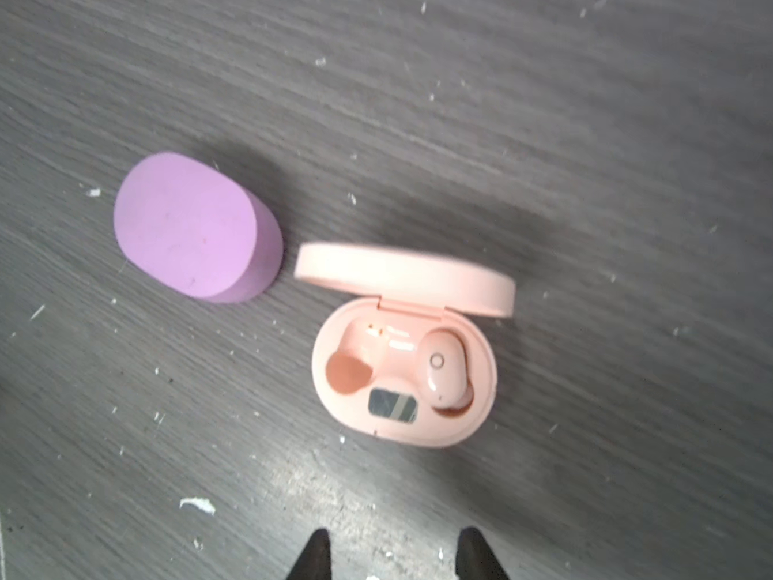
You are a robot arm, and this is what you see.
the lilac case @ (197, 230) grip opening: 4.0 centimeters
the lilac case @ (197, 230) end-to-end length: 6.1 centimeters
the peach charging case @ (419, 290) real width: 5.7 centimeters
